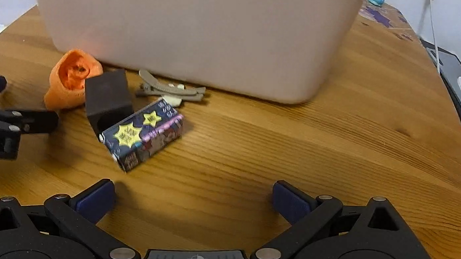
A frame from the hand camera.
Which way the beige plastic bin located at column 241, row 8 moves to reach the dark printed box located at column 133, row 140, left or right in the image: left.
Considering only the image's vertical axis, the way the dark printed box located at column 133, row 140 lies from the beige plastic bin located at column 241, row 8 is down.
